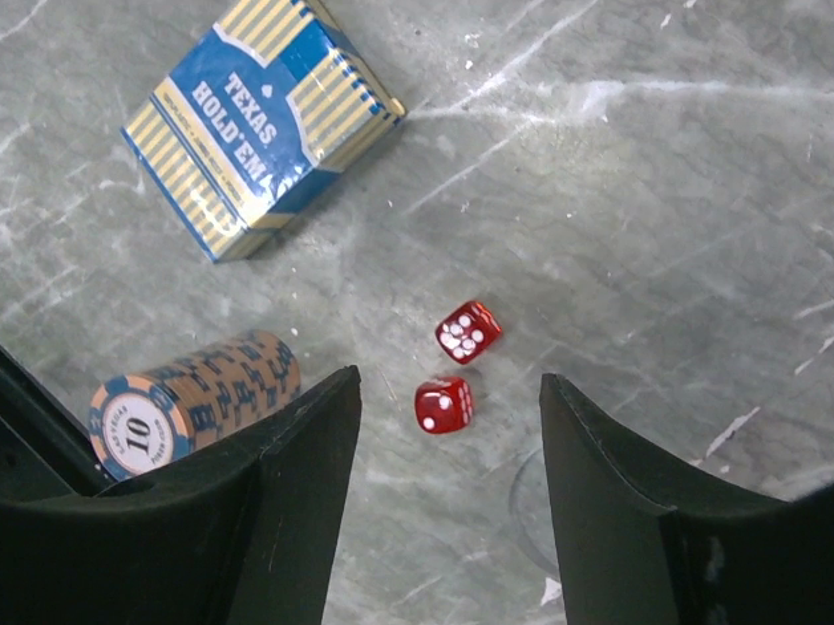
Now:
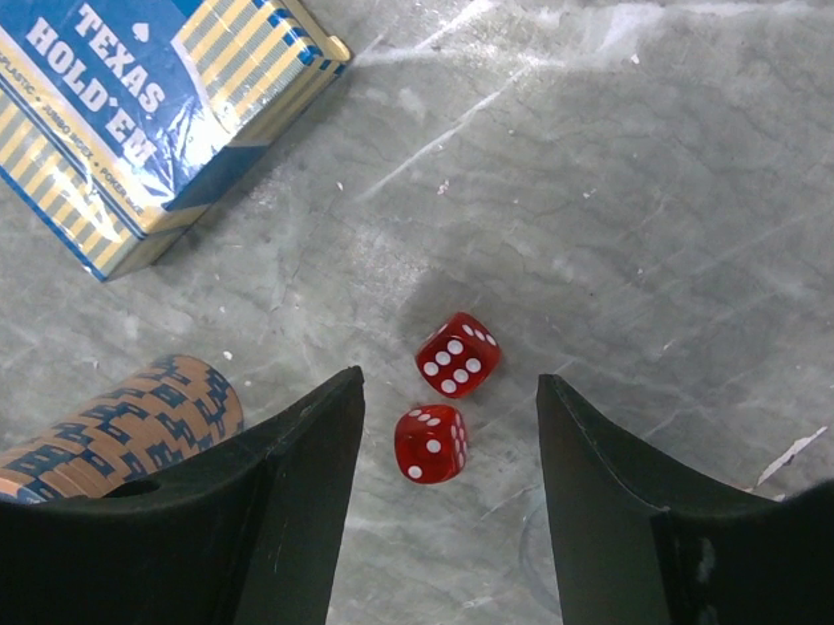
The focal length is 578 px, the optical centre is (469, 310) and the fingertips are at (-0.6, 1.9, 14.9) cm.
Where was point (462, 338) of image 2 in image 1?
[470, 316]
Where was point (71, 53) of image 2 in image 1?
[218, 104]
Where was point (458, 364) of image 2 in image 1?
[467, 340]
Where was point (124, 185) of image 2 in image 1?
[240, 193]
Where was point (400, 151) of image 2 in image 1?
[435, 180]
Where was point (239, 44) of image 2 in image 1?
[330, 100]
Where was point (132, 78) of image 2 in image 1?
[256, 121]
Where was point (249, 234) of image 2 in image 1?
[320, 237]
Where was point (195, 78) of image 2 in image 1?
[299, 122]
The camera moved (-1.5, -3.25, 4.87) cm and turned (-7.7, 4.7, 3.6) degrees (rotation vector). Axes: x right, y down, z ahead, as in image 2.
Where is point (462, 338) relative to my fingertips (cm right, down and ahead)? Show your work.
In image 1: (470, 316)
Lens distortion: small
Without the rotation = (470, 316) rotated by (7.7, -4.7, -3.6) degrees = (420, 239)
Shift in y = 239 - 338 = -99 px
Pixels from centre = 239 - 310 = -71 px
Depth = (focal length × move down - pixels from centre × move ahead) / shift = (578 × (-3.25) - (-71) × 4.87) / (-99) = (-1878.5 - (-345.77)) / (-99) = -1532.73 / (-99) = 15.5 cm
Right of the camera = (x - centre x) × depth / focal length = (462 - 469) × 15.5 / 578 = -0.2 cm
Down from the camera = (y - centre y) × depth / focal length = (338 - 310) × 15.5 / 578 = 0.8 cm
Offset = (right, down, depth) - fingertips = (-0.2, 0.8, 15.5) - (-0.6, 1.9, 14.9) = (0.4, -1.1, 0.6) cm
Would closing now pinch that exact spot? maybe
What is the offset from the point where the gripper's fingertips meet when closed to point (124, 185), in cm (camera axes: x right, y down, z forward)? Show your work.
In image 1: (240, 193)
Lens distortion: small
Without the rotation = (240, 193) rotated by (7.7, -4.7, -3.6) degrees = (163, 121)
Shift in y = 121 - 185 = -64 px
Pixels from centre = 121 - 310 = -189 px
Depth = (focal length × move down - pixels from centre × move ahead) / shift = (578 × (-3.25) - (-189) × 4.87) / (-64) = (-1878.5 - (-920.43)) / (-64) = -958.07 / (-64) = 15.0 cm
Right of the camera ≈ -9.1 cm
Down from the camera ≈ -3.3 cm
Offset = (right, down, depth) - fingertips = (-9.1, -3.3, 15.0) - (-0.6, 1.9, 14.9) = (-8.5, -5.2, 0.1) cm
Would closing now pinch that exact spot? no
